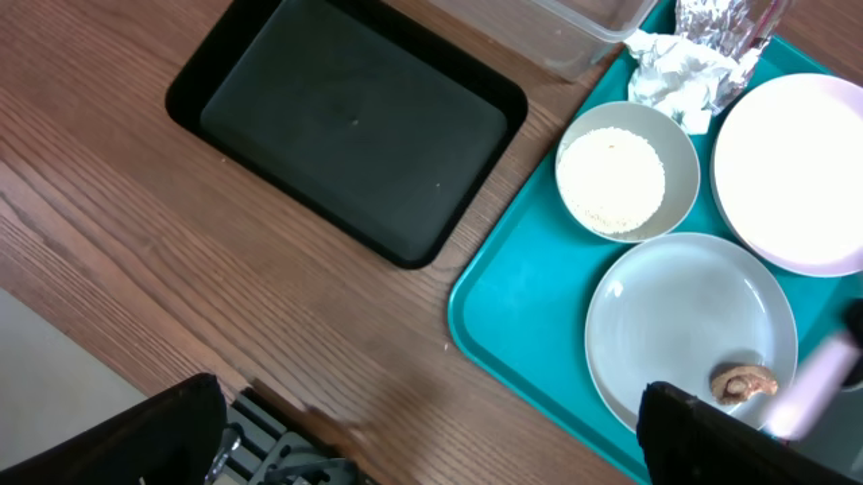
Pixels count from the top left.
If you stood where the camera is, facing the same way, which way, right or left, would you turn your head to look straight at the bowl @ (625, 115)? Right.
If the gripper must move away from the foil wrapper @ (696, 62), should it shift right or left in this view? Left.
Viewed in portrait after an anticlockwise quarter-turn, does the small brown food scrap @ (745, 381) lie toward the top or bottom? Top.
Nudging the foil wrapper @ (696, 62) sideways with fingers on its right side in the camera's view: away from the gripper or toward the gripper? Toward the gripper.
